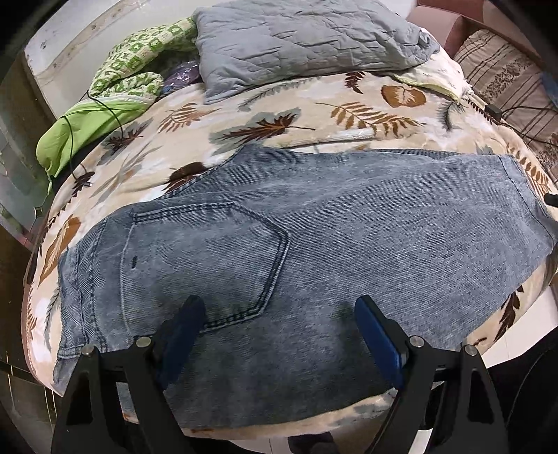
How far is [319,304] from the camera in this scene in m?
0.129

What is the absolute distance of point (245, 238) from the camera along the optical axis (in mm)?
154

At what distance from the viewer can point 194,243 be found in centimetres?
14.9

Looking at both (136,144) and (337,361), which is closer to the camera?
(337,361)

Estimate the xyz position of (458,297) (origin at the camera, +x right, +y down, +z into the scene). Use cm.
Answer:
(12.9, 4.1, 10.8)

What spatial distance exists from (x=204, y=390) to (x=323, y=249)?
0.408 ft

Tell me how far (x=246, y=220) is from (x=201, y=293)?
0.066m

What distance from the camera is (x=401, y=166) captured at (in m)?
0.176

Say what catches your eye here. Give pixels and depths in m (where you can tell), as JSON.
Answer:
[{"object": "black cable", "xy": [524, 107]}, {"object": "grey quilted pillow", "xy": [300, 38]}, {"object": "blue denim pants", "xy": [314, 251], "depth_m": 0.150}, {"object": "striped cushion", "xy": [506, 73]}, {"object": "leaf-print bed cover", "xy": [286, 115], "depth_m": 0.302}]

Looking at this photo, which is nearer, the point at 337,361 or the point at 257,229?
the point at 337,361

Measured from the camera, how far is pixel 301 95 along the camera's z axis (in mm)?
343

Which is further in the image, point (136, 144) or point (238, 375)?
point (136, 144)

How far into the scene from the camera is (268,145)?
0.236 metres

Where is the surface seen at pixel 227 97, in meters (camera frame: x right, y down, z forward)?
(-0.115, -0.323, 0.398)

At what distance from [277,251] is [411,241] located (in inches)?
4.03

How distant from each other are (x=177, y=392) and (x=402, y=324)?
0.486 feet

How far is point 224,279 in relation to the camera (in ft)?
0.454

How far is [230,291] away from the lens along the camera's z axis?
0.446 ft
